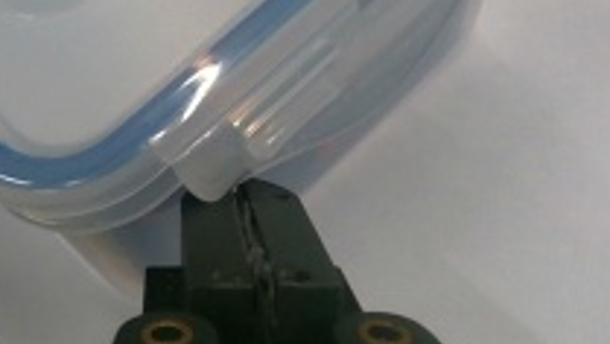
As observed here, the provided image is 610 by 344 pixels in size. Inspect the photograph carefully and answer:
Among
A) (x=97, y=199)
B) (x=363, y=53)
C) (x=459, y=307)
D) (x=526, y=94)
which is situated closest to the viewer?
(x=97, y=199)

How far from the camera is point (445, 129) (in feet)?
0.528

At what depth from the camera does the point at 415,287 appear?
0.468 ft

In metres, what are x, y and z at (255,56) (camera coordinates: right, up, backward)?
(-0.007, 0.016, -0.092)

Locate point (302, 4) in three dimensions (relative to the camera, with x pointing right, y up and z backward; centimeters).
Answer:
(-0.1, 2.4, -9.4)

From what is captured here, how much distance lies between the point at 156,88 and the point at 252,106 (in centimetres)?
1.5

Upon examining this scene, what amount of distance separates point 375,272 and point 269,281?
67mm

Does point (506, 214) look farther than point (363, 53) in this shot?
Yes

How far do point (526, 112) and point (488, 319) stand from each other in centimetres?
5.2

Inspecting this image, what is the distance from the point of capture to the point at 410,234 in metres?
0.148

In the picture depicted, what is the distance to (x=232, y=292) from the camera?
0.256 feet

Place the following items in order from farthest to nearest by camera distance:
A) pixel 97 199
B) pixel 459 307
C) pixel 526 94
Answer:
pixel 526 94 → pixel 459 307 → pixel 97 199

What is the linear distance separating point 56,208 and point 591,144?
12.2cm

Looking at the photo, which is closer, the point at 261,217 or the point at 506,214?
the point at 261,217

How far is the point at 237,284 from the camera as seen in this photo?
3.09 inches

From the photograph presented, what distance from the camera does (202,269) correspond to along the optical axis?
0.081 meters

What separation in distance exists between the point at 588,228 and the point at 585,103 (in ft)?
0.105

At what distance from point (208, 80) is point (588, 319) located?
0.095 meters

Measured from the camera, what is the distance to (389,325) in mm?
76

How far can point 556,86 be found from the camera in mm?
166

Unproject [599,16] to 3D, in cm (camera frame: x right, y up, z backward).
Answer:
(7.1, 3.8, -17.5)

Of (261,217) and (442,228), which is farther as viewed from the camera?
(442,228)

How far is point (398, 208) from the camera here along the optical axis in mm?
151
